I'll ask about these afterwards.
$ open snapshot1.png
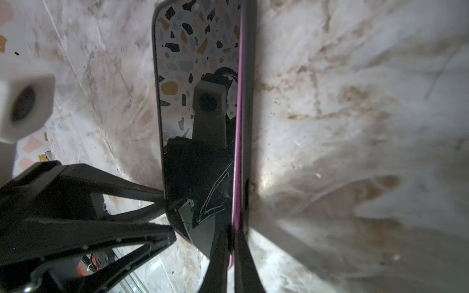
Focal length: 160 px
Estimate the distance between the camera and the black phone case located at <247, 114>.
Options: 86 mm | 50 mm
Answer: 86 mm
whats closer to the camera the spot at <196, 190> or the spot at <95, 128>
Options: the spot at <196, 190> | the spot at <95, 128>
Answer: the spot at <196, 190>
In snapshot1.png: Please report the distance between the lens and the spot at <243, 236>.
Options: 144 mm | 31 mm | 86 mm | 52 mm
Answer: 86 mm
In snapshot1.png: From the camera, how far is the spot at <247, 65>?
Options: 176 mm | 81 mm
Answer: 81 mm
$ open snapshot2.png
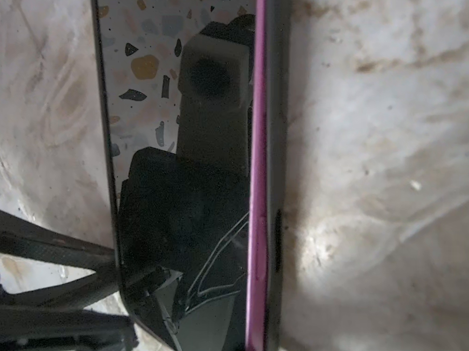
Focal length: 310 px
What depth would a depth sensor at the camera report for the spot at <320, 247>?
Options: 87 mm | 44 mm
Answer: 87 mm
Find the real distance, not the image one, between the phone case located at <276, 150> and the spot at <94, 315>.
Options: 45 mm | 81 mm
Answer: 81 mm
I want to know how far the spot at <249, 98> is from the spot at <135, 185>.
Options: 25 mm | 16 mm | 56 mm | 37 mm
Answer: 56 mm
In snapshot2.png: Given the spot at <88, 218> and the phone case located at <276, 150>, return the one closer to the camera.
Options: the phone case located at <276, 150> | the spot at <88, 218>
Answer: the phone case located at <276, 150>
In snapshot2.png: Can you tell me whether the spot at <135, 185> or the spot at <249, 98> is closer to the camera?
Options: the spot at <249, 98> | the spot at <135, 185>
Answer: the spot at <249, 98>
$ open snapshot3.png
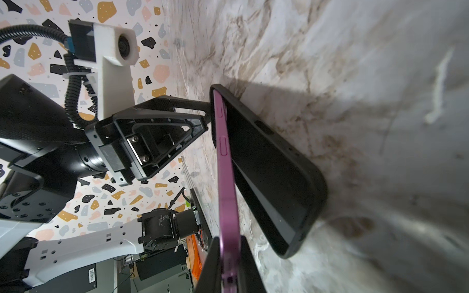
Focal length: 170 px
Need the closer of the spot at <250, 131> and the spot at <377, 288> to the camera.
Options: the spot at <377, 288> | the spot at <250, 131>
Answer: the spot at <377, 288>
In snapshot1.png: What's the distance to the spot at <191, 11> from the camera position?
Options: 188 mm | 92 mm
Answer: 92 mm
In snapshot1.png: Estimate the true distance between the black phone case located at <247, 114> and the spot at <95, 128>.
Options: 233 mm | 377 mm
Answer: 233 mm
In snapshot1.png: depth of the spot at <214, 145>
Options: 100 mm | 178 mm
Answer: 100 mm
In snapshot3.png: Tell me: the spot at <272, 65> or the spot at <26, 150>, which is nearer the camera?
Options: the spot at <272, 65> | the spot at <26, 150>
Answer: the spot at <272, 65>
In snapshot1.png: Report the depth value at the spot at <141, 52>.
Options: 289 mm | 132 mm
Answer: 132 mm
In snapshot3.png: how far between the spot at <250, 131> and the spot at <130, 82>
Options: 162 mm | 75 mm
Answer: 162 mm
